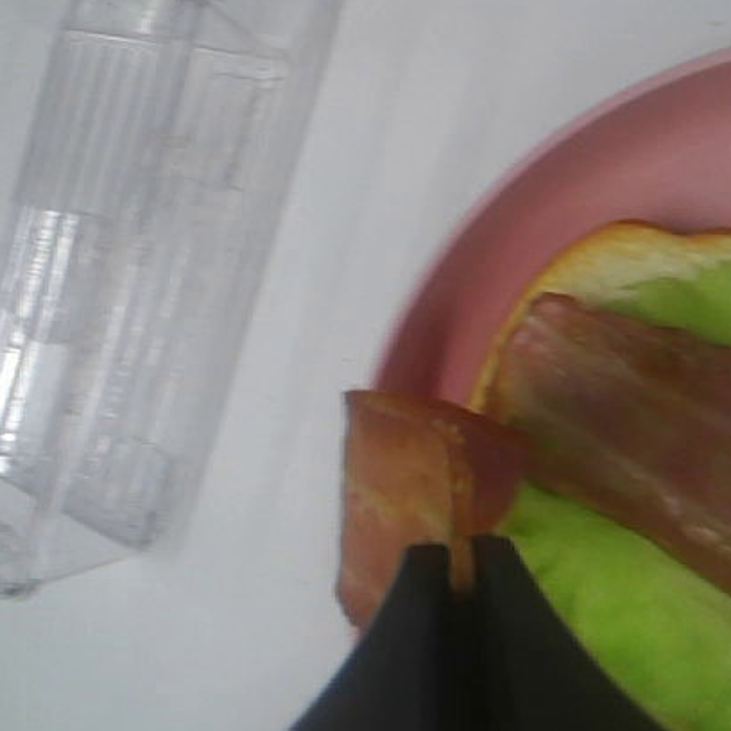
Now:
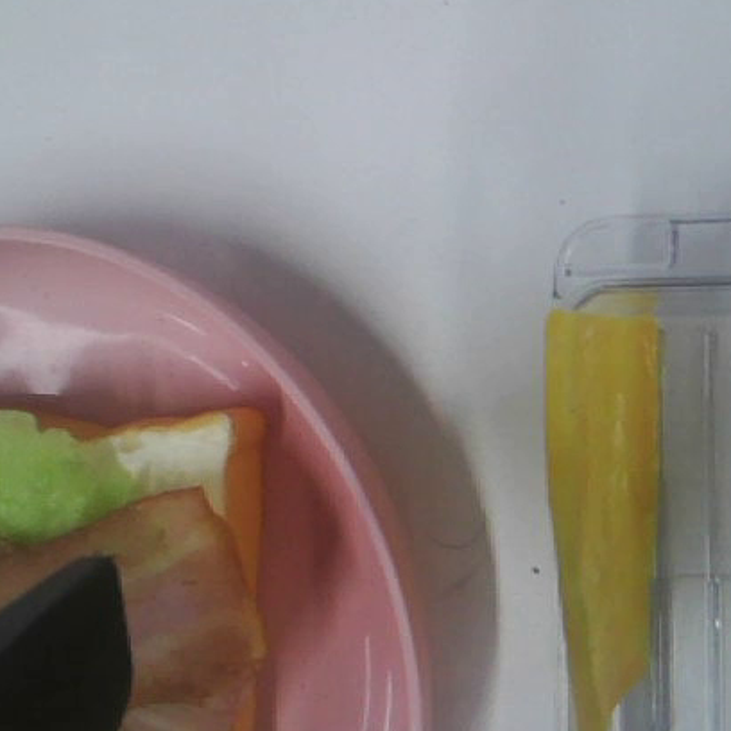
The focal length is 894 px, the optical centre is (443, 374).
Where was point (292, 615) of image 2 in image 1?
out of view
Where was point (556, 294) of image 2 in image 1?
out of view
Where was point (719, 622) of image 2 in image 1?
out of view
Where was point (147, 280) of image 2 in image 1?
out of view
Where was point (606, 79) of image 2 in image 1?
out of view
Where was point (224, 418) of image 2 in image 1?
out of view
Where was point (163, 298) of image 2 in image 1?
out of view
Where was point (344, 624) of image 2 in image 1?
out of view
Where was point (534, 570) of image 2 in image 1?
out of view
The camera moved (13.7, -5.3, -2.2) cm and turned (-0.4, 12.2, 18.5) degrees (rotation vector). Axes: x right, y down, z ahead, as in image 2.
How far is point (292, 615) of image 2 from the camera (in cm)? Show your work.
Same point in image 1: out of view, so can't triangulate
Depth ≈ 21.2 cm
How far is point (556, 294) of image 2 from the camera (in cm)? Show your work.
Same point in image 1: out of view, so can't triangulate
Depth ≈ 20.1 cm
